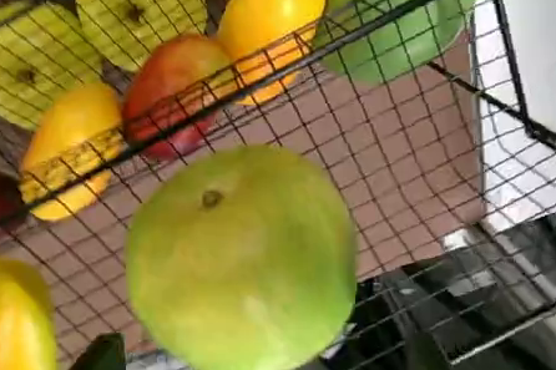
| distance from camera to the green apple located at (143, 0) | 39 cm. |
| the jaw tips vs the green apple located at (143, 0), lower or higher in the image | Lower. |
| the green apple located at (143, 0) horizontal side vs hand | Left. |
